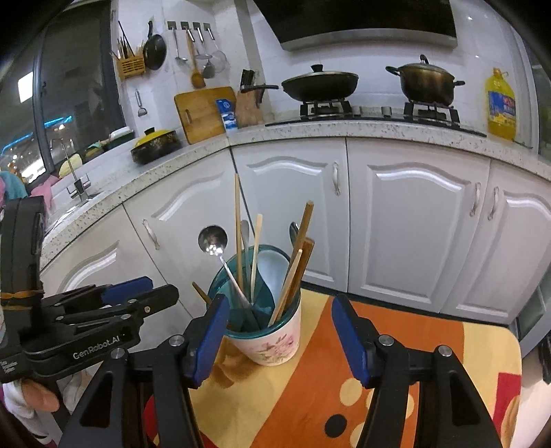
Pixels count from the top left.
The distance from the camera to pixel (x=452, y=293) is twenty-three inches.
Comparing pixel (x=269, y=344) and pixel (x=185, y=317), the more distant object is pixel (x=185, y=317).
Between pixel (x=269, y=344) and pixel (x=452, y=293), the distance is thirty-one inches.
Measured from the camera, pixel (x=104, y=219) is seventeen inches away.
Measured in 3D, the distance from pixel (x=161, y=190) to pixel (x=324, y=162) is twenty inches.
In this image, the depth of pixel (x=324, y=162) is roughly twenty-four inches.
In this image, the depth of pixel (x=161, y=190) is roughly twenty-two inches.
